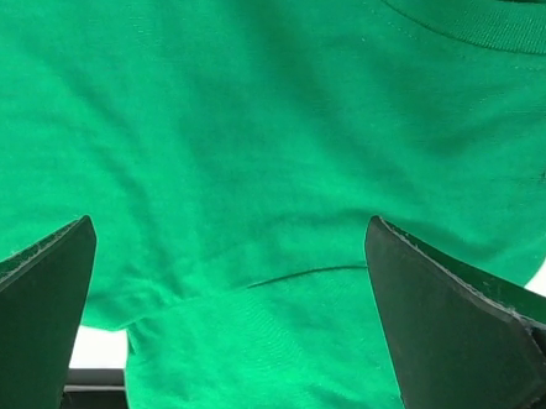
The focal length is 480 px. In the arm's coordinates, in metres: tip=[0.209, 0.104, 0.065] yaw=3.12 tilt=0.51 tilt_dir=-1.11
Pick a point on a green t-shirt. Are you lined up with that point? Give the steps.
Green t-shirt: at (232, 64)
Spot straight below the gripper: (262, 163)
Error right in the picture: about -0.012 m
Error up in the picture: about 0.041 m
Picture right, in the arm's axes = (cos(yaw), sin(yaw)) = (cos(3.12), sin(3.12)) = (-1.000, 0.022)
Picture up, in the arm's axes = (-sin(yaw), cos(yaw)) = (-0.022, -1.000)
Move = error right * picture right + error up * picture up = -0.012 * (-1.000, 0.022) + 0.041 * (-0.022, -1.000) = (0.011, -0.041) m
Target = tip + move = (0.209, 0.104) + (0.011, -0.041) = (0.220, 0.063) m
Length of the move = sqrt(0.011^2 + (-0.041)^2) = 0.042 m
Lined up (within 0.02 m)? 0.042 >= 0.02, so no
